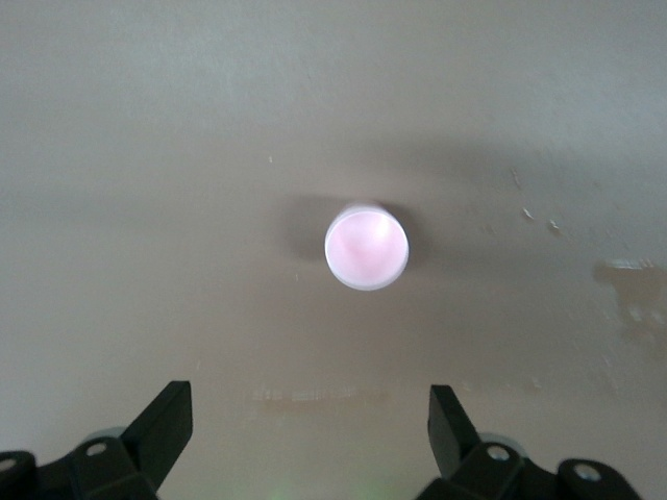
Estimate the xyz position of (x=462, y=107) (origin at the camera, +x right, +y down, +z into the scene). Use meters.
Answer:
(0.127, -0.148, 0.406)

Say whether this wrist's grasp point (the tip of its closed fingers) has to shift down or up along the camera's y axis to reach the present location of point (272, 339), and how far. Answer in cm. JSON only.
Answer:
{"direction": "down", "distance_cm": 4.4}

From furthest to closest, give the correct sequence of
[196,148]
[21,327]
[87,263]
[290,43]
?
[21,327]
[87,263]
[196,148]
[290,43]

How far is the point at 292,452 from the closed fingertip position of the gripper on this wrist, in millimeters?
468

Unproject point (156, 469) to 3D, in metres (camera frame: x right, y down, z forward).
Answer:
(-0.056, 0.067, 0.125)

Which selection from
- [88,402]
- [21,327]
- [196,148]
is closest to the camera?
[196,148]

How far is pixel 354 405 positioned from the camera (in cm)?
54.0

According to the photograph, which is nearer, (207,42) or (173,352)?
(207,42)

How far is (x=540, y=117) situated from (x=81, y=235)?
519 millimetres

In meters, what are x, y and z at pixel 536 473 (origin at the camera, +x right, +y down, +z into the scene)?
(0.053, 0.058, 0.105)

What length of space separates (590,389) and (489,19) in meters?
0.46

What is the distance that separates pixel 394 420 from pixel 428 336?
137 mm

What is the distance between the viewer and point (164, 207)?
1.479 feet

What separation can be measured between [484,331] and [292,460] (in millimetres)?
329

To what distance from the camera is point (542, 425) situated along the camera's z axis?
1.777 ft

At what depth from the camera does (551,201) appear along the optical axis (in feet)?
1.43

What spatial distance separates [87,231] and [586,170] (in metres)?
0.56

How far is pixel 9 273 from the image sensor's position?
0.48 m

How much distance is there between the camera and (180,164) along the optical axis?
17.06 inches

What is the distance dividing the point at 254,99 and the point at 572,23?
0.31 meters

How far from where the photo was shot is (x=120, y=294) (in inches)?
19.33

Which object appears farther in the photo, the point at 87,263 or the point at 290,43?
the point at 87,263

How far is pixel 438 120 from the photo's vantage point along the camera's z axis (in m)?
0.41

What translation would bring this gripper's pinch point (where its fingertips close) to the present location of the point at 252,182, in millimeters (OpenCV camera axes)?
(-81, -140, 274)

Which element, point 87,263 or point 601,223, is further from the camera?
point 87,263

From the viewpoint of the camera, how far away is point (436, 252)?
1.511 ft

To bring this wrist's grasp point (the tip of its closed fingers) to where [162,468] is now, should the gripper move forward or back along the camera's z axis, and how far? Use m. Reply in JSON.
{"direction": "back", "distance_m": 0.036}
